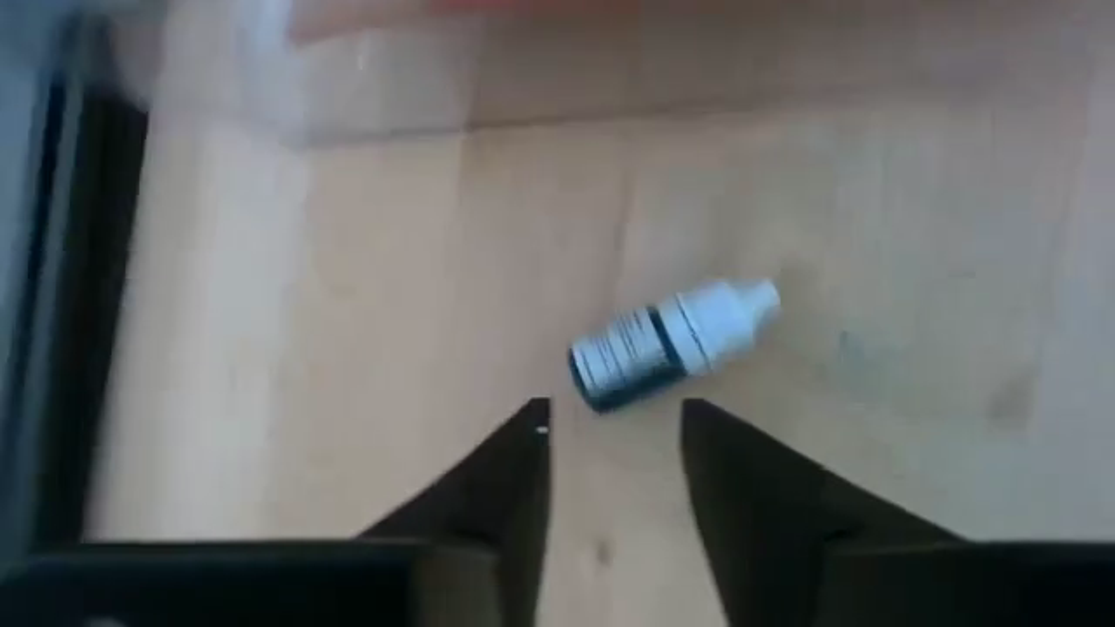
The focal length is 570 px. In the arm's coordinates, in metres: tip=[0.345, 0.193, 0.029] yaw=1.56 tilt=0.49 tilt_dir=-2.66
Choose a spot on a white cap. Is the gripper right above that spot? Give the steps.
White cap: at (715, 316)
Spot straight below the gripper: (633, 406)
Gap right in the image ≈ 0.020 m
Gap up in the image ≈ 0.021 m
Image right, in the arm's axes = (cos(yaw), sin(yaw)) = (cos(1.56), sin(1.56)) = (0.011, 1.000)
Image up, in the arm's axes = (-sin(yaw), cos(yaw)) = (-1.000, 0.011)
Move = gap right * image right + gap up * image up = 0.020 * (0.011, 1.000) + 0.021 * (-1.000, 0.011) = (-0.021, 0.020) m
New position = tip + move = (0.345, 0.193) + (-0.021, 0.020) = (0.324, 0.213) m
Distance to move = sqrt((-0.021)^2 + 0.020^2) = 0.029 m
Lined up (within 0.02 m)? 0.029 >= 0.02, so no
